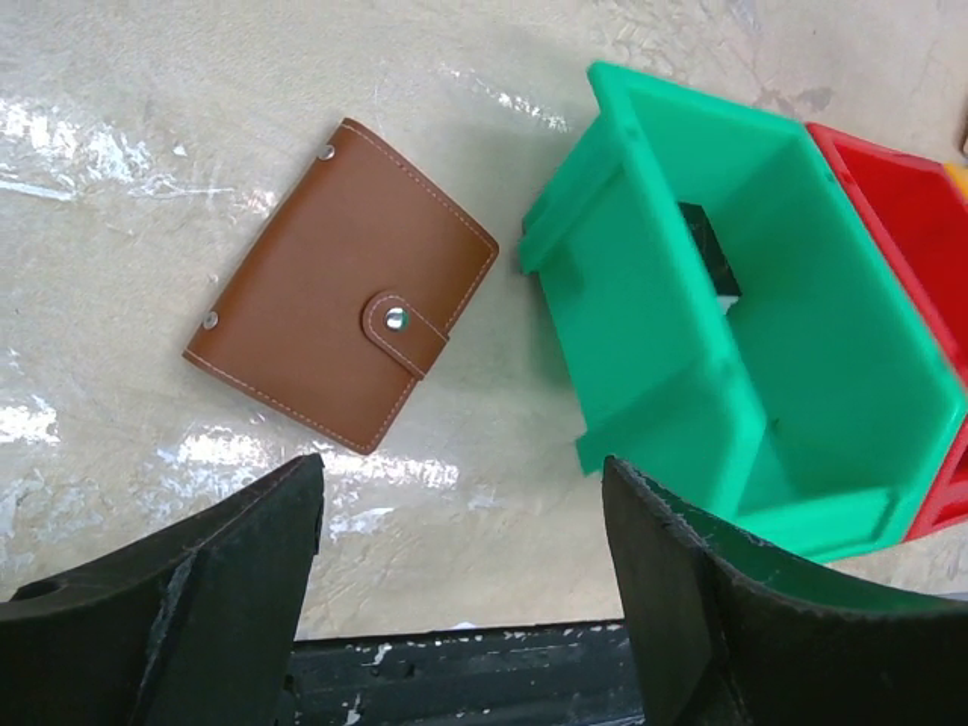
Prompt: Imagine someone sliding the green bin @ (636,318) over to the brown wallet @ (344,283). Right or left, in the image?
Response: left

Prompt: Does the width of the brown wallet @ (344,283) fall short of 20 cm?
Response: Yes.

